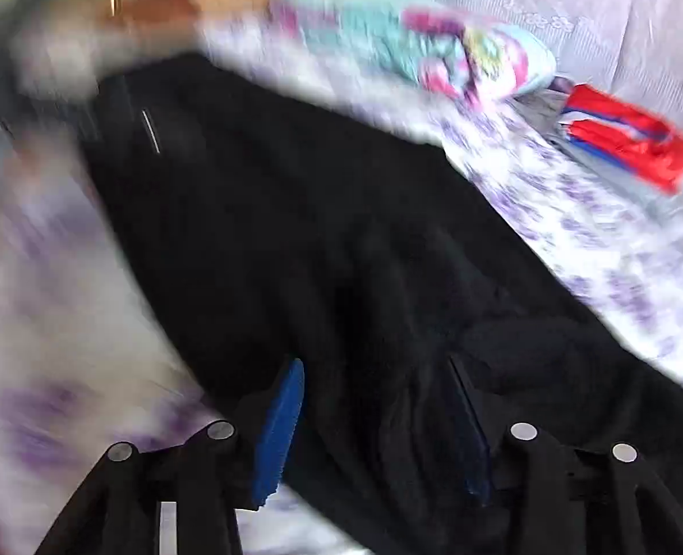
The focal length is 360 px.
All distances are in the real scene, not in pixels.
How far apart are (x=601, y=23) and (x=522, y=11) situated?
178 millimetres

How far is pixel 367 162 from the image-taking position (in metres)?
0.255

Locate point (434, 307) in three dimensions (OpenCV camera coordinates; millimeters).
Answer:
(48, 16, 180)

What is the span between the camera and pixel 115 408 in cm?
11.7

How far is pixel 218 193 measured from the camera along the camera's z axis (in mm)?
207

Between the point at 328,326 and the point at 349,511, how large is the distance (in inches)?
3.28

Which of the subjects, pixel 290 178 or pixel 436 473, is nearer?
pixel 436 473

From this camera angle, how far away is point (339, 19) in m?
0.432

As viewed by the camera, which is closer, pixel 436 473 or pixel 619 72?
pixel 436 473

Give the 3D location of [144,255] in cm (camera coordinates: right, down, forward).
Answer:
(-10.6, -1.1, 16.9)

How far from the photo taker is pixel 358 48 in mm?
437

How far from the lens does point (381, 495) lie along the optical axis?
0.119 m

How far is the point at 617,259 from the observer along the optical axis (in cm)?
27.5

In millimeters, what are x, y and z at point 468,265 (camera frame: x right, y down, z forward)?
(76, -7, 204)

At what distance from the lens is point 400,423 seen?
0.135 meters

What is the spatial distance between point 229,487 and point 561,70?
86.0 centimetres

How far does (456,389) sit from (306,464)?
0.226 feet

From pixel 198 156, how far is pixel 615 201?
0.494m

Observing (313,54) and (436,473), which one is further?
(313,54)

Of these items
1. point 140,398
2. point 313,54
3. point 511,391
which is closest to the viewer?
point 140,398

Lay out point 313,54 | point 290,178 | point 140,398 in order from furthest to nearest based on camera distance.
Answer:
point 313,54 → point 290,178 → point 140,398

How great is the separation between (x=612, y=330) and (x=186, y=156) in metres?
0.344

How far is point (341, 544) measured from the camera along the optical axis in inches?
4.15
